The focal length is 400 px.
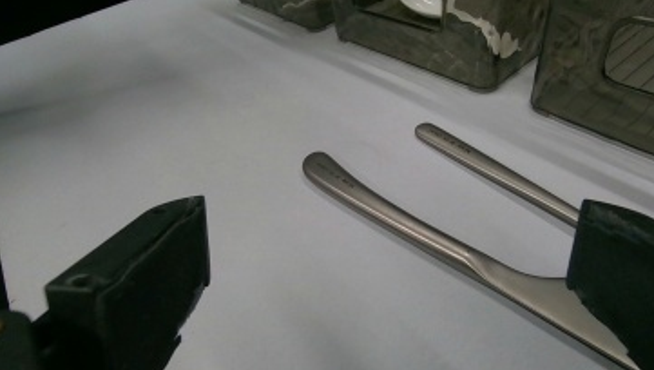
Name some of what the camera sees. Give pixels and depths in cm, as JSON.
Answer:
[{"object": "white table", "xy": [144, 127], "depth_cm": 28.8}]

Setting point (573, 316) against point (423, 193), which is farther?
point (423, 193)

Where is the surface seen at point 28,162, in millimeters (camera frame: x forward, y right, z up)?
(286, -210, 16)

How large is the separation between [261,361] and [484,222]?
11.0 cm

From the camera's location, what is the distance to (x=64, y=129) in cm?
30.9

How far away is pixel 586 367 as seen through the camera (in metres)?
0.124

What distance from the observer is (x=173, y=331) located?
2.77 inches

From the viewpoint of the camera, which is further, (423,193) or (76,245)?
(76,245)

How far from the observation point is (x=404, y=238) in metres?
0.175

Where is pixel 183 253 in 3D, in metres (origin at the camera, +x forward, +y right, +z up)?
(0.073, -0.026, -0.012)

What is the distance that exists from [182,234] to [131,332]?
1.8cm

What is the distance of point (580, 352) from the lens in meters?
0.128

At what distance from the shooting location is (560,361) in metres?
0.127

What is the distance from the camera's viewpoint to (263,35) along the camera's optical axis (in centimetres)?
36.0

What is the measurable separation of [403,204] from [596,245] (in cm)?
11.5

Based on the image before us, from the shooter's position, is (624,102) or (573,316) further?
(624,102)

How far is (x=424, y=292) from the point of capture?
0.155 m

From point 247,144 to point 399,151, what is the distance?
96 mm
